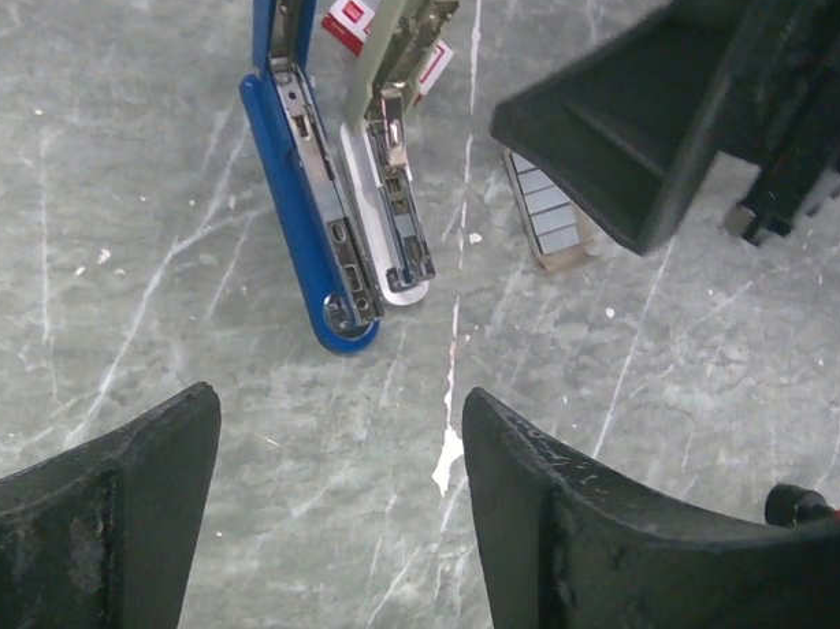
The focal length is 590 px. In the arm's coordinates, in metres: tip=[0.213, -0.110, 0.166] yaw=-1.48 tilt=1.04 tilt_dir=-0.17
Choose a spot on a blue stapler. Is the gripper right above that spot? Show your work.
Blue stapler: at (309, 193)
Where the gripper would land: (222, 387)
Offset right in the image ~ 0.034 m
Offset up in the image ~ 0.094 m
Image right, in the arm's axes = (cos(yaw), sin(yaw)) = (cos(-1.48), sin(-1.48)) = (0.091, -0.996)
Image up, in the arm's axes = (-sin(yaw), cos(yaw)) = (0.996, 0.091)
Move = offset right * image right + offset up * image up = 0.034 * (0.091, -0.996) + 0.094 * (0.996, 0.091) = (0.097, -0.025) m
Goal = tip + move = (0.213, -0.110) + (0.097, -0.025) = (0.310, -0.135) m
Length of the move = sqrt(0.097**2 + (-0.025)**2) = 0.100 m
Lined up (within 0.02 m)? 0.100 >= 0.02, so no
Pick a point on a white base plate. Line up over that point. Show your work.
White base plate: at (353, 144)
Where the gripper would land: (222, 387)
Offset right in the image ~ 0.062 m
Offset up in the image ~ 0.130 m
Image right, in the arm's axes = (cos(yaw), sin(yaw)) = (cos(-1.48), sin(-1.48)) = (0.091, -0.996)
Image up, in the arm's axes = (-sin(yaw), cos(yaw)) = (0.996, 0.091)
Move = offset right * image right + offset up * image up = 0.062 * (0.091, -0.996) + 0.130 * (0.996, 0.091) = (0.135, -0.050) m
Goal = tip + move = (0.213, -0.110) + (0.135, -0.050) = (0.348, -0.160) m
Length of the move = sqrt(0.135**2 + (-0.050)**2) = 0.144 m
Lined up before moving (within 0.02 m)? 0.144 >= 0.02, so no
